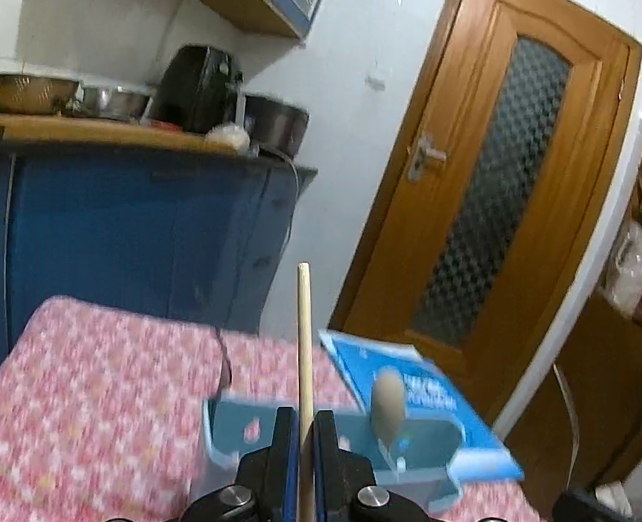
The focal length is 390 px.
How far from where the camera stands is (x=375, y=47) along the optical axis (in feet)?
4.64

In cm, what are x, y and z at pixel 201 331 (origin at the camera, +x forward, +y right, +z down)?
(48.1, -15.5, 8.8)

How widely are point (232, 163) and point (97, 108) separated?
0.39 meters

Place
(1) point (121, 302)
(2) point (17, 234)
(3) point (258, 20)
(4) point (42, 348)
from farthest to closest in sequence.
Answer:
(3) point (258, 20), (1) point (121, 302), (2) point (17, 234), (4) point (42, 348)

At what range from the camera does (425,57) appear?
4.499ft

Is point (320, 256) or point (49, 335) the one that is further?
point (320, 256)

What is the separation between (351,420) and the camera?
9.85 inches

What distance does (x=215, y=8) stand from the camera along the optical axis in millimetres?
1237

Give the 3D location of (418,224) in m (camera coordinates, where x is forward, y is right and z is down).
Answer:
(1.394, 0.353, -0.139)

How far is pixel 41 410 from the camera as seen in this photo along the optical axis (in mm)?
250

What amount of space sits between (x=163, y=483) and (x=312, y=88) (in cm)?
154.3

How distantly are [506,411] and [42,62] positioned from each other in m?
2.08

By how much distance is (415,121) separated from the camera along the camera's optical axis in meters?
1.36

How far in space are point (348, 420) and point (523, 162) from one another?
1382 mm

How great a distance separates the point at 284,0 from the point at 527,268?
4.378ft

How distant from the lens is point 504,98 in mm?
1259

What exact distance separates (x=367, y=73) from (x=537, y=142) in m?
0.71

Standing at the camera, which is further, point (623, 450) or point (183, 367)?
point (623, 450)

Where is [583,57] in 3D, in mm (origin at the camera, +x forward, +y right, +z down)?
(1152, 1043, -870)

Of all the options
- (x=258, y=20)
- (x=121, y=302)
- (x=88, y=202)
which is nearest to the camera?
(x=88, y=202)

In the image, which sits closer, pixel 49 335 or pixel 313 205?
pixel 49 335

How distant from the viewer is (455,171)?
1336 mm

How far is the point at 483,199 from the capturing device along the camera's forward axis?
1.36 metres
